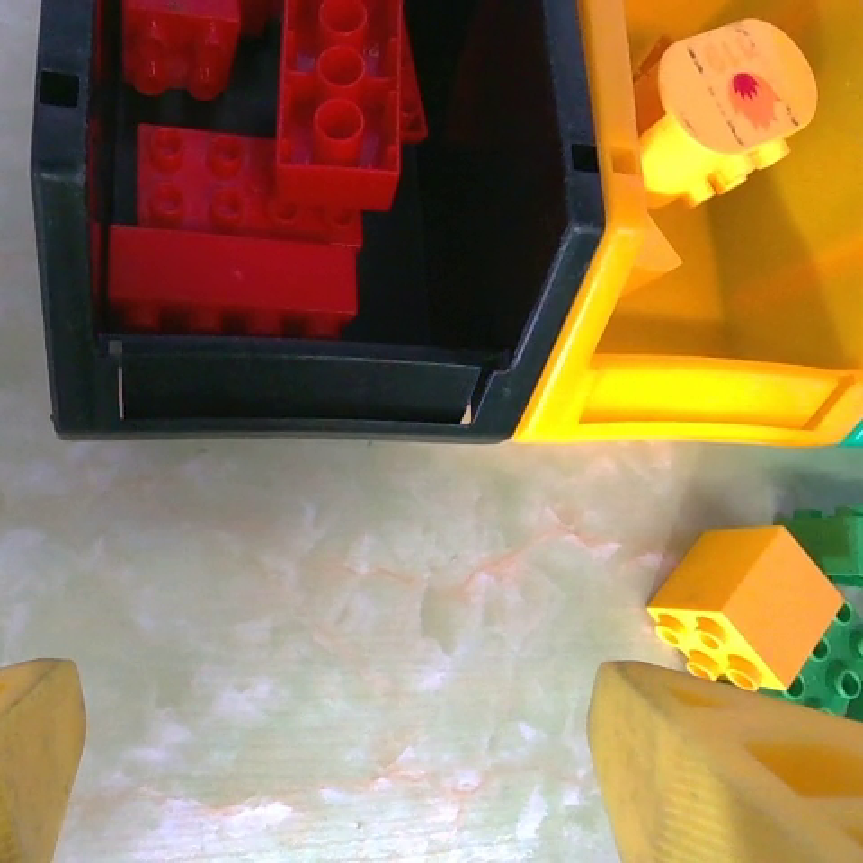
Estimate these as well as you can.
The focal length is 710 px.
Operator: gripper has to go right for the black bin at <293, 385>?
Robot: No.
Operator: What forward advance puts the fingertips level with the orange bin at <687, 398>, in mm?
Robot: 118 millimetres in the pointing direction.
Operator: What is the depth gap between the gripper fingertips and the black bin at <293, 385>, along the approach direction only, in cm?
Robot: It's 8.9 centimetres.
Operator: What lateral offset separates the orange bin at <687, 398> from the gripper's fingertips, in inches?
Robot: 4.0 inches to the right, roughly.
